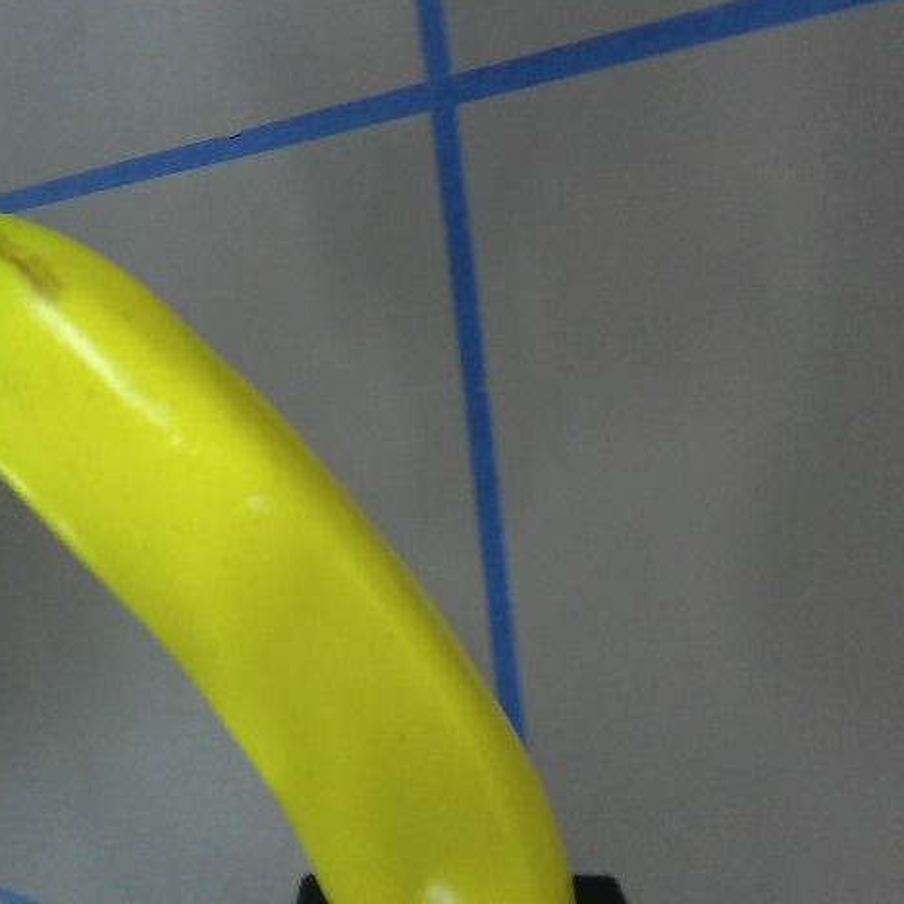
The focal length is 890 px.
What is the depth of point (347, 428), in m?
0.380
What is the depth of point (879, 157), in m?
0.258
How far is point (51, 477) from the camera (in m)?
0.133
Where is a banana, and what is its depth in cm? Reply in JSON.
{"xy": [139, 446], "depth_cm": 12.9}
